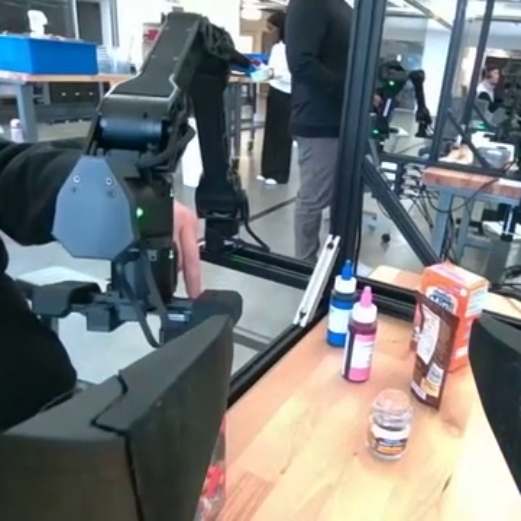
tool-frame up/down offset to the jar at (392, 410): 24 centimeters down
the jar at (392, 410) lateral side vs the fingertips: Right
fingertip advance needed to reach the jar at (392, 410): 27 centimeters
